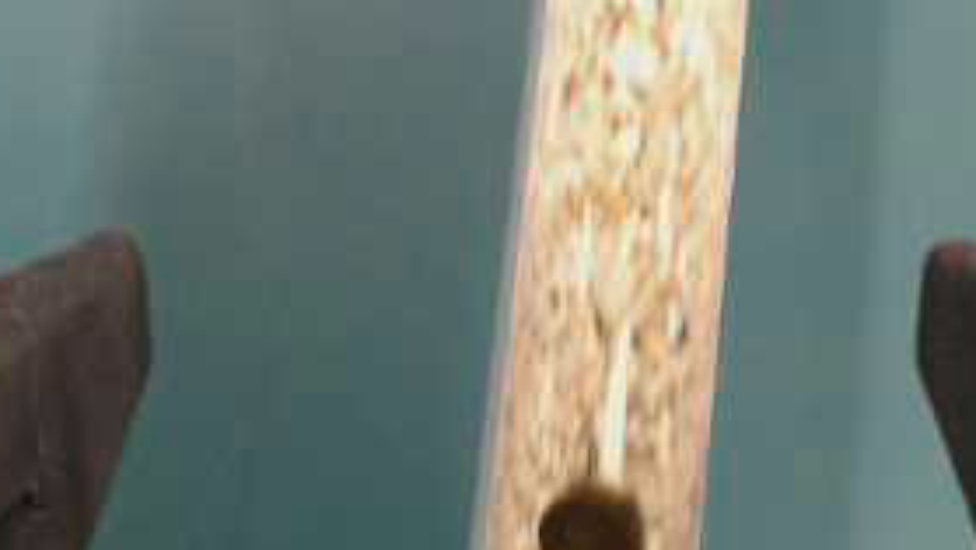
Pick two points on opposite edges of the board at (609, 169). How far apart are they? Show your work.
Real size ≈ 1.7 cm
Endpoints: (519, 161), (731, 181)
Apparent size = √((731 - 519)² + (181 - 161)²) = 213 px
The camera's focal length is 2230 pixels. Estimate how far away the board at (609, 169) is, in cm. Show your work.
Depth = focal length × real size / apparent size = 2230 × 1.7 / 213 = 17.8 cm
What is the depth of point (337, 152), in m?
0.218
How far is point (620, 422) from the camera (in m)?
0.168
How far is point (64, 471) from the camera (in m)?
0.144
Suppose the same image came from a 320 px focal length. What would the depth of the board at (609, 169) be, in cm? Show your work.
Depth = focal length × real size / apparent size = 320 × 1.7 / 213 = 2.6 cm
